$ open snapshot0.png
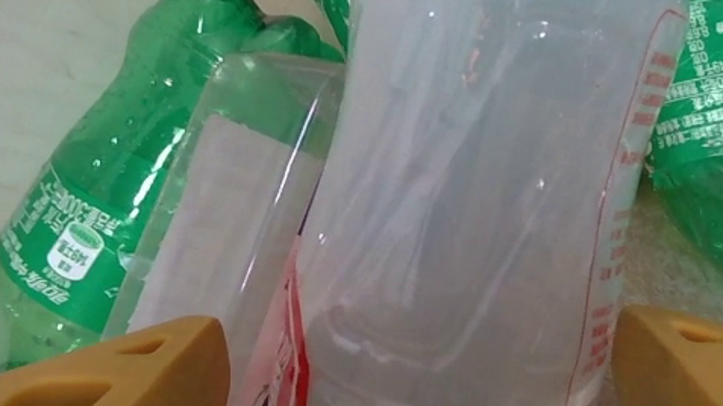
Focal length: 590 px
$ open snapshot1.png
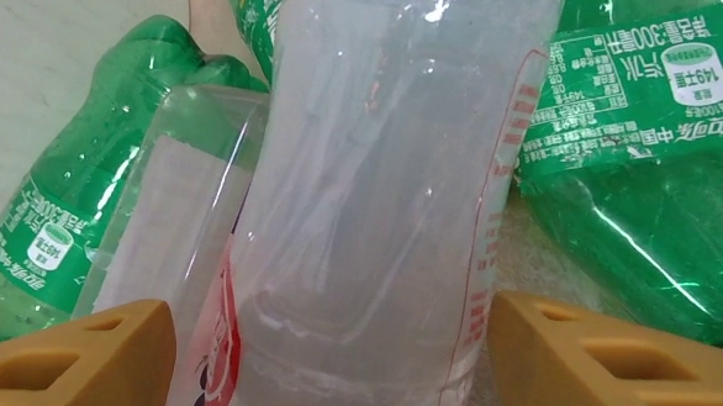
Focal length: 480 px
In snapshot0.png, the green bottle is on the left.
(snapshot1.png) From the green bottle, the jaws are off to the right as seen in the photo.
